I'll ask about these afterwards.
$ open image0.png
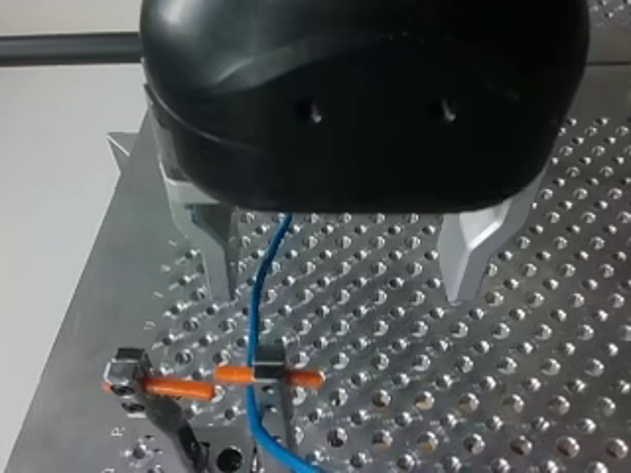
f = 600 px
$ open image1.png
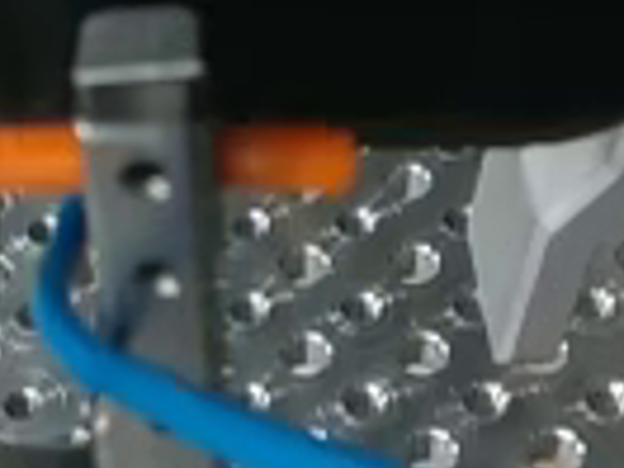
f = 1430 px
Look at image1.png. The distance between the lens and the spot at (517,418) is 0.25 m.
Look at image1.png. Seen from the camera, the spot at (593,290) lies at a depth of 0.26 m.
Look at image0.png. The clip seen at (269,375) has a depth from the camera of 0.11 m.
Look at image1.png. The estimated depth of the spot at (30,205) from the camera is 0.28 m.
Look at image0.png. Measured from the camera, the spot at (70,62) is 0.59 m away.
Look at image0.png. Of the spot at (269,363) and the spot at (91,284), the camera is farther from the spot at (91,284).
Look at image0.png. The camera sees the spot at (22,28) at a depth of 1.81 m.
